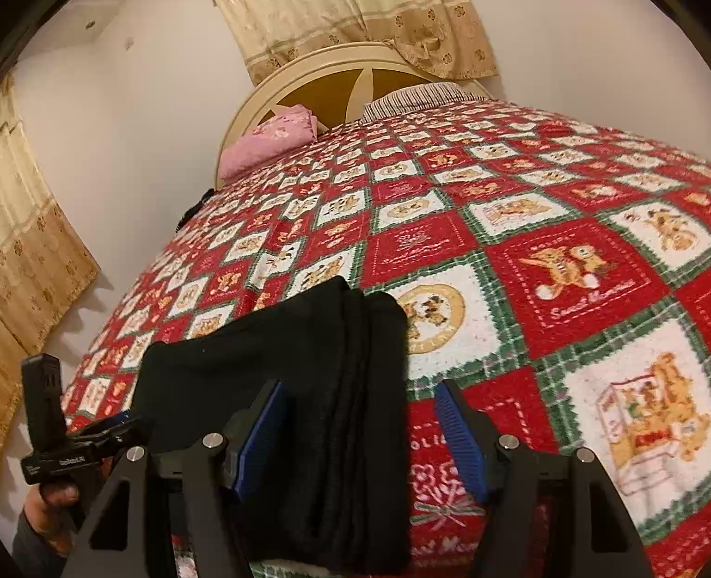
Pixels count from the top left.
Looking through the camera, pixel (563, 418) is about 7.5 centimeters away.
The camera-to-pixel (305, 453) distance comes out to 11.4 centimeters.
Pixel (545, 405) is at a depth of 8.3 centimeters.
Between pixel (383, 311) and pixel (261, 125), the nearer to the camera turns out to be pixel (383, 311).
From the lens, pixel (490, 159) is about 39.0 centimeters away.
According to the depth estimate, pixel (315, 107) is 146.4 centimeters from the camera.
